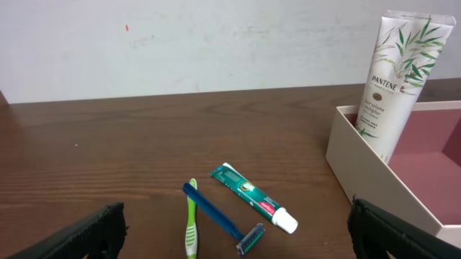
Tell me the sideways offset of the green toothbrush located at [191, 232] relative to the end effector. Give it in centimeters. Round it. 4 centimetres left
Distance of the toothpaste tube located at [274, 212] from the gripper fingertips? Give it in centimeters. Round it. 19 centimetres
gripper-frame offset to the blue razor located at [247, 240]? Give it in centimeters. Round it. 2 centimetres right, 14 centimetres down and 10 centimetres forward
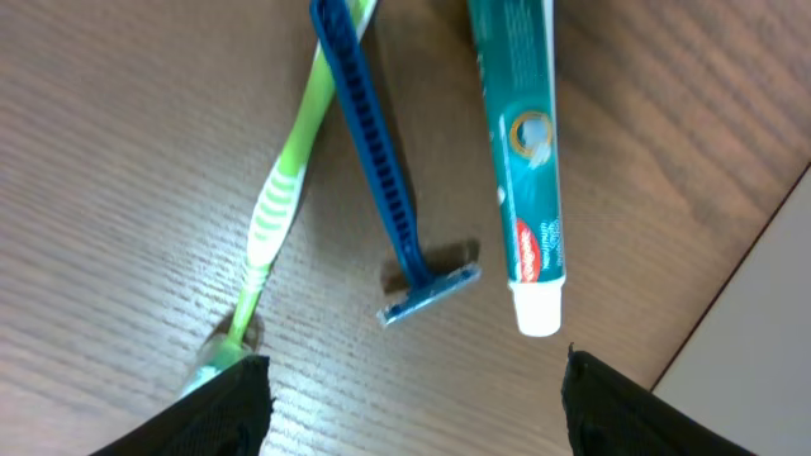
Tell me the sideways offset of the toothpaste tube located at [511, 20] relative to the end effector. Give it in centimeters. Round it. 4 centimetres right
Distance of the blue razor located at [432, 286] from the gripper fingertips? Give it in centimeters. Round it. 7 centimetres
